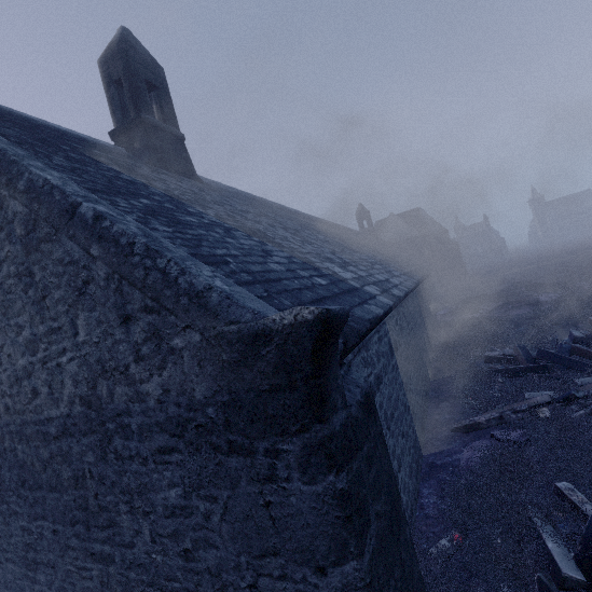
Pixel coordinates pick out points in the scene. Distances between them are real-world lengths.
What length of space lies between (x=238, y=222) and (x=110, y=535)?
5.45 m

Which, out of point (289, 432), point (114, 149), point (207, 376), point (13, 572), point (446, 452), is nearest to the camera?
point (289, 432)

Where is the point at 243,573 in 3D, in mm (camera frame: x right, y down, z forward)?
(-370, 1943, 2419)

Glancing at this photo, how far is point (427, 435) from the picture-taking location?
7141 millimetres

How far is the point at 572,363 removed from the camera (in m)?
7.60

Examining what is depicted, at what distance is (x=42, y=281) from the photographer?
10.3ft

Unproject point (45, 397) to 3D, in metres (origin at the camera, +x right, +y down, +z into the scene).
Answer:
(-2.43, 0.98, 3.34)

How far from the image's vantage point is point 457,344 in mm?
13422

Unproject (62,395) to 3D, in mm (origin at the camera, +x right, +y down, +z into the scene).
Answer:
(-2181, 926, 3208)

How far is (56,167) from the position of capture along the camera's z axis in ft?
15.0

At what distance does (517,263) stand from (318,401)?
204ft

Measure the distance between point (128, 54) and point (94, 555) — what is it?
12240mm

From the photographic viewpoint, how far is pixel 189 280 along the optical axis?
246cm

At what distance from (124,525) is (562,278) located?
2730 centimetres

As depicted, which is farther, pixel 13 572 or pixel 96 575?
pixel 13 572

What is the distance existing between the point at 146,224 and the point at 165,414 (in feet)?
7.73

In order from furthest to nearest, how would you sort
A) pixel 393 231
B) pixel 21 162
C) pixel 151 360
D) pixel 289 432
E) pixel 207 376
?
pixel 393 231, pixel 21 162, pixel 151 360, pixel 207 376, pixel 289 432

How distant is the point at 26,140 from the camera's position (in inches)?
206

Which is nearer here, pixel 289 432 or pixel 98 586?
pixel 289 432

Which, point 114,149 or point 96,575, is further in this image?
point 114,149

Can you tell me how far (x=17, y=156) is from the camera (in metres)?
3.39

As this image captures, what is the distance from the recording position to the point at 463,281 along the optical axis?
4582 centimetres

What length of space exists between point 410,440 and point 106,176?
21.5ft
